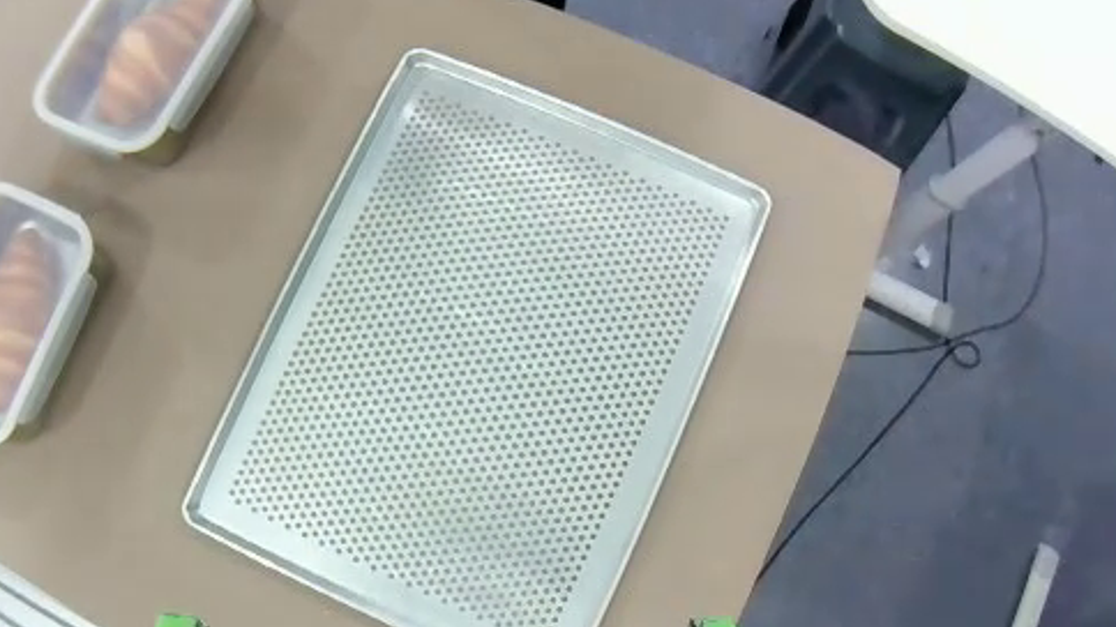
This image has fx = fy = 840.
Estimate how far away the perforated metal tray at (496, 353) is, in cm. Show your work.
True size: about 40.9 cm
Opposite edges: (368, 614), (595, 117)
Apparent size = sqrt((595 - 368)^2 + (614 - 117)^2) = 546 px
Distance from the camera = focal length * true size / apparent size = 840 * 40.9 / 546 = 62.9 cm
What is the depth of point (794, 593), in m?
1.444
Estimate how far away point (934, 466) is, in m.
1.450
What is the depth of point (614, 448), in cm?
59.0
